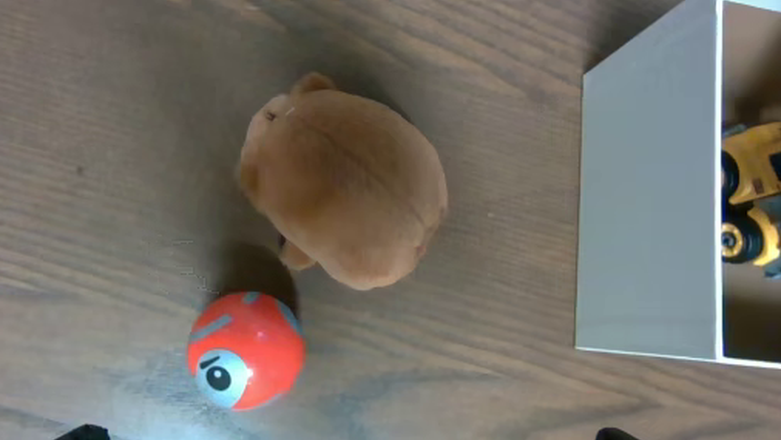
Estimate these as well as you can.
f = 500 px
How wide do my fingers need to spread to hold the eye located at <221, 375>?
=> Approx. 2.4 centimeters
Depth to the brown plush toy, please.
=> Approx. 22.3 centimeters
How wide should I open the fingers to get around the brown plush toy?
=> Approx. 10.2 centimeters
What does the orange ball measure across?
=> Approx. 5.5 centimeters
